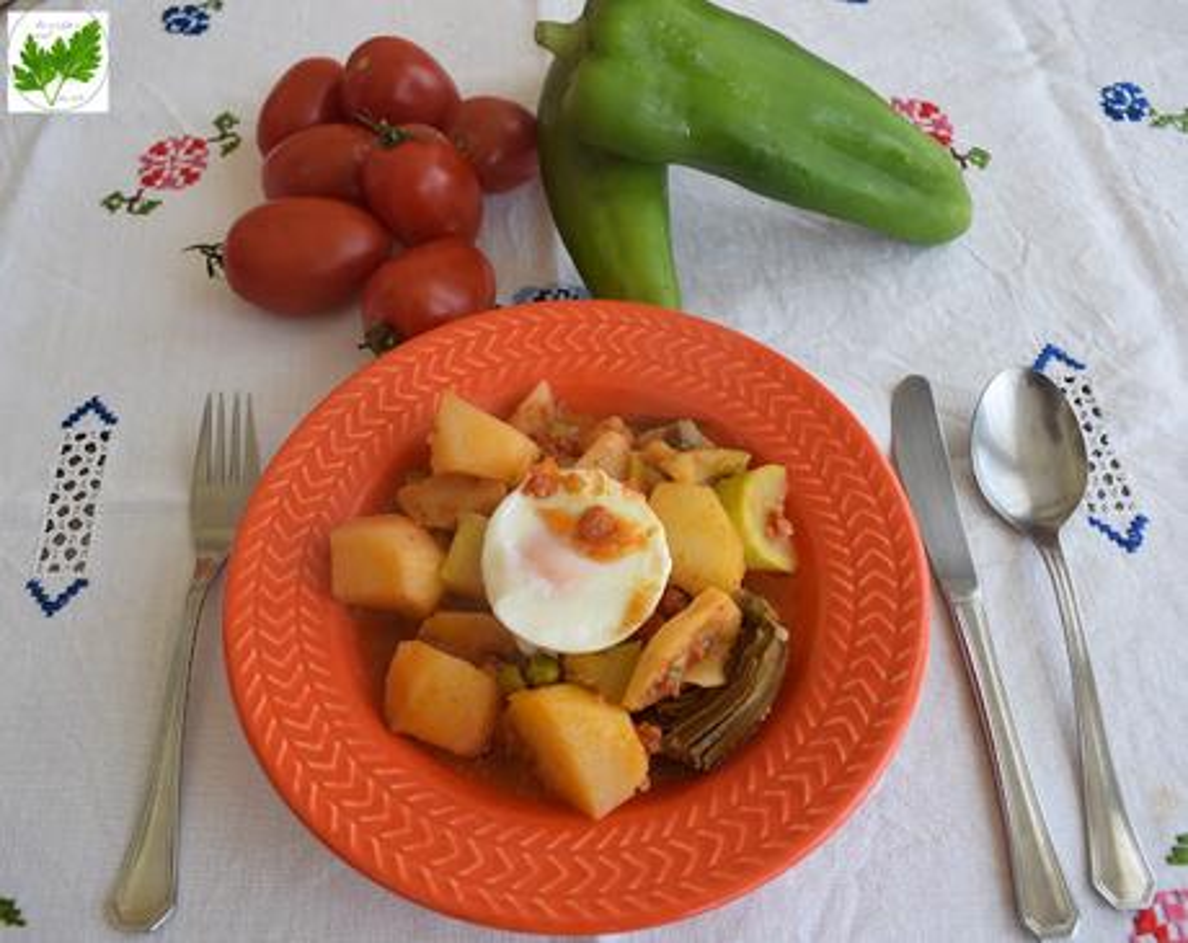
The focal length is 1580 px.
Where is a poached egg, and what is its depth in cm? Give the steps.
Position in the image: (574, 559)
Edge pixels: (484, 551), (670, 569)
Size in pixels = sqrt((670 - 484)^2 + (569 - 551)^2) = 187 px
Actual size: about 6.1 cm
Depth = focal length * actual size / size in pixels = 1580 * 6.1 / 187 = 51.5 cm
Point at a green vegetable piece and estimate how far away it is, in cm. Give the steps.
Position in the image: (605, 202)
Edge pixels: (541, 27), (654, 303)
Size in pixels = sqrt((654 - 541)^2 + (303 - 27)^2) = 298 px
Actual size: about 12.1 cm
Depth = focal length * actual size / size in pixels = 1580 * 12.1 / 298 = 64.2 cm
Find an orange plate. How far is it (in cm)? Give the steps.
Position in the image: (510, 830)
Edge pixels: (231, 675), (923, 587)
Size in pixels = sqrt((923 - 231)^2 + (675 - 587)^2) = 698 px
Actual size: about 22.3 cm
Depth = focal length * actual size / size in pixels = 1580 * 22.3 / 698 = 50.5 cm
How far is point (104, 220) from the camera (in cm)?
69.3
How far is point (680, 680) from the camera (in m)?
0.51
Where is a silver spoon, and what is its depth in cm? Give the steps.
Position in the image: (1039, 510)
Edge pixels: (1013, 370), (1127, 908)
Size in pixels = sqrt((1127 - 1013)^2 + (908 - 370)^2) = 550 px
Actual size: about 20.7 cm
Depth = focal length * actual size / size in pixels = 1580 * 20.7 / 550 = 59.5 cm
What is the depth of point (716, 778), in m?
0.49
